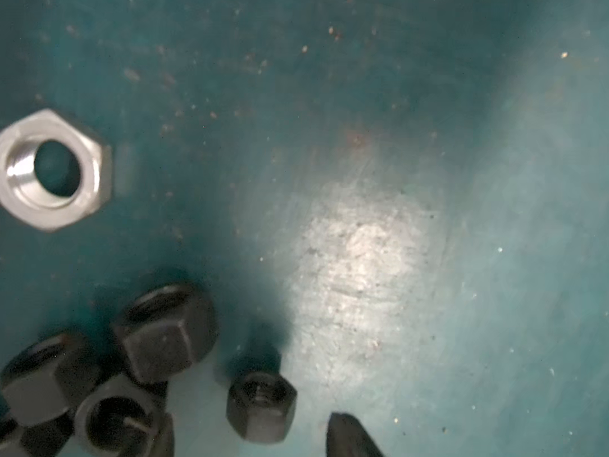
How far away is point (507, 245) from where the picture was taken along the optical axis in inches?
4.83

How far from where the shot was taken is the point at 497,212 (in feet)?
0.39

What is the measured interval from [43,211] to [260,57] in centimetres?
6.2

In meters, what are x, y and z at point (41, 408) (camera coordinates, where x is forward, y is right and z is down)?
(0.080, -0.061, 0.039)

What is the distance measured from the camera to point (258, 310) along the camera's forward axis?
0.352 ft

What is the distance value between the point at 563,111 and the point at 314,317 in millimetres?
88

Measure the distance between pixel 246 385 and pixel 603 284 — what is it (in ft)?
0.38

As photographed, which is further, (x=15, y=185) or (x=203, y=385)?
(x=203, y=385)

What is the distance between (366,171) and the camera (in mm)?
106

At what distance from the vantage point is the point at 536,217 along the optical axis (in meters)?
0.12

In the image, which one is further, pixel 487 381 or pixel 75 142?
pixel 487 381

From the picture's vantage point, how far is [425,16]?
0.10 metres

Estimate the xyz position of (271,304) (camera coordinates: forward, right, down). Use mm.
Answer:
(108, -10, 20)

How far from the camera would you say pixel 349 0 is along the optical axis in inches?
3.72

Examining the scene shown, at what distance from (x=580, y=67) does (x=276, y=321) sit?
0.11 m

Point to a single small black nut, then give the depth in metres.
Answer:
[260, 407], 0.099 metres

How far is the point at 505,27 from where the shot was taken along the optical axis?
0.11 m

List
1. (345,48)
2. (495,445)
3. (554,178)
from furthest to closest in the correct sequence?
(495,445)
(554,178)
(345,48)

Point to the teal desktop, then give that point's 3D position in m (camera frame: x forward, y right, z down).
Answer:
[447, 72], at (0.105, 0.037, -0.039)
